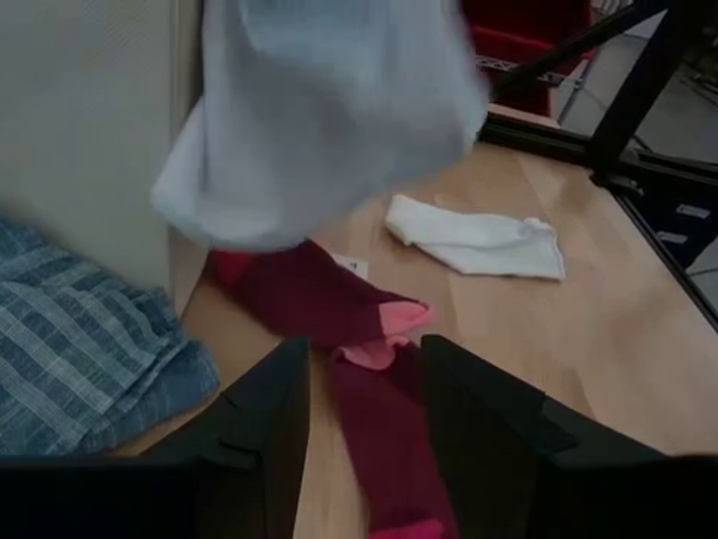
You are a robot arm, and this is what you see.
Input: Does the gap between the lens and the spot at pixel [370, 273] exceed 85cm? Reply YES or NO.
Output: NO
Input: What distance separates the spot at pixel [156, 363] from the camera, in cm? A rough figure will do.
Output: 24cm
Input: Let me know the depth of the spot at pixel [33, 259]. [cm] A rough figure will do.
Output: 23cm
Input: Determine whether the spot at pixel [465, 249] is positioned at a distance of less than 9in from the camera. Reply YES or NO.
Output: NO
